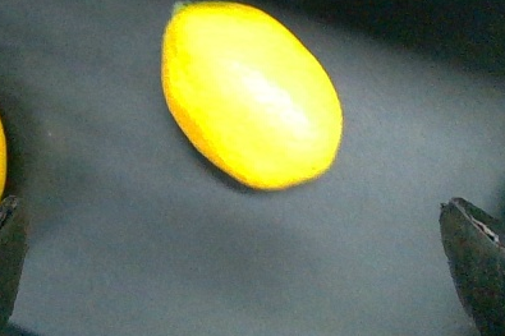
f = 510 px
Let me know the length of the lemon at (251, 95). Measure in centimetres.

8.5

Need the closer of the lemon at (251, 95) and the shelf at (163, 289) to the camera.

lemon

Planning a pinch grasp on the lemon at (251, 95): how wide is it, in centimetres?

6.0

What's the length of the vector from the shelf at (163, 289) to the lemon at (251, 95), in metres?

0.104

